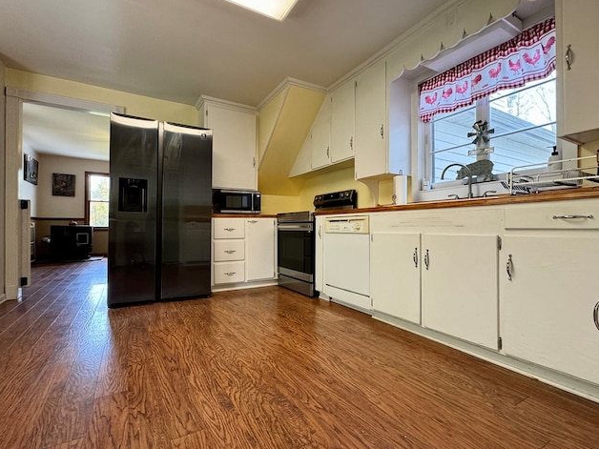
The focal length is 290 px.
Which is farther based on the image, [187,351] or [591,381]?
[187,351]

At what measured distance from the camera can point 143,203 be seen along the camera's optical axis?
274 centimetres

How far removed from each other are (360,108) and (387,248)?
57.7 inches

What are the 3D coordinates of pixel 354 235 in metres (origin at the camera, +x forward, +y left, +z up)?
(2.44, -0.46, -0.10)

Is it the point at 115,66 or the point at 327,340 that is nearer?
the point at 327,340

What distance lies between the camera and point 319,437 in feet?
3.20

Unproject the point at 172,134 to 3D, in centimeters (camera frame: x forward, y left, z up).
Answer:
(284, 124, 87)

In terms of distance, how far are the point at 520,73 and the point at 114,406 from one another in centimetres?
277

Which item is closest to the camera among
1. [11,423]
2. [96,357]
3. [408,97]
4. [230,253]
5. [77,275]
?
[11,423]

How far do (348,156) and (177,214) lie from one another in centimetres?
178

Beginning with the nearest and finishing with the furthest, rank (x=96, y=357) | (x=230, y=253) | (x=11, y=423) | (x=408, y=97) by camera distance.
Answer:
(x=11, y=423) < (x=96, y=357) < (x=408, y=97) < (x=230, y=253)

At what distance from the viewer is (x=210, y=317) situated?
2.29 metres

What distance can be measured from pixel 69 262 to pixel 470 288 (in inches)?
275

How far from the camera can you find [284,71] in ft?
9.51

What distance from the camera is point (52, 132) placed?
200 inches

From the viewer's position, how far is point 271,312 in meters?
2.44

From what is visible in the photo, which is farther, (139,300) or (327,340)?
(139,300)

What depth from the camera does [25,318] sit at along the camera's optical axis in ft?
7.38

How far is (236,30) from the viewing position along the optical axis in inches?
88.4

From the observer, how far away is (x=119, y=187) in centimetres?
264

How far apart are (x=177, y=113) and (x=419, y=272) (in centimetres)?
330

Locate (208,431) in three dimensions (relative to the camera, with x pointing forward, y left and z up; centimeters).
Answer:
(100, 31, -71)

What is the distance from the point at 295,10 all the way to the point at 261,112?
5.66 ft
